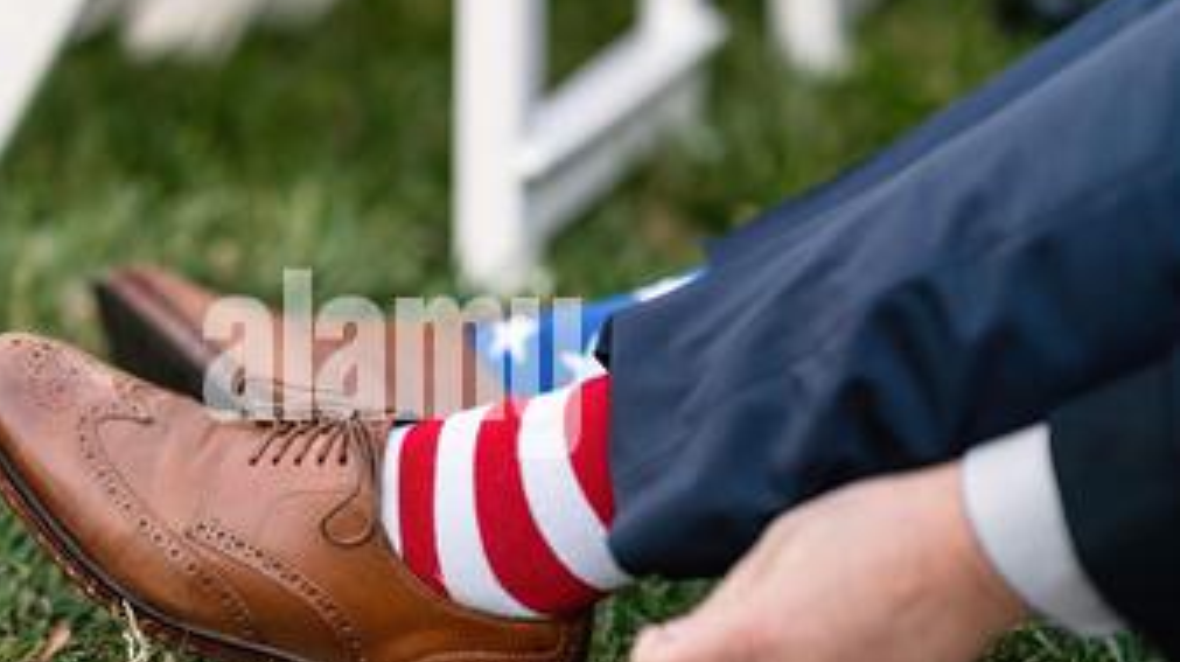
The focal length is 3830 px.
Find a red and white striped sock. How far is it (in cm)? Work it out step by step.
Position in the image: (509, 502)
Endpoints: (383, 516), (611, 495)
Span in the image = sqrt((611 - 383)^2 + (516 - 495)^2) = 229 px
Real span ≈ 9.6 cm
Depth = focal length * real span / span in the image = 3830 * 9.6 / 229 = 160.6 cm
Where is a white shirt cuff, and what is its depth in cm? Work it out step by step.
Position in the image: (1031, 530)
Endpoints: (989, 443), (1083, 635)
Span in the image = sqrt((1083 - 989)^2 + (635 - 443)^2) = 214 px
Real span ≈ 7.9 cm
Depth = focal length * real span / span in the image = 3830 * 7.9 / 214 = 141.4 cm
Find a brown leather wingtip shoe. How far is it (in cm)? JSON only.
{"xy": [250, 541], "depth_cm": 166.0}
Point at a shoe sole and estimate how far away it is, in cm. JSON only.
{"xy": [169, 625], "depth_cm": 168.9}
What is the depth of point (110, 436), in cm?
170.0
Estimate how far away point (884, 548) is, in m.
1.42
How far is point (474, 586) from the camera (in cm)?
163.0
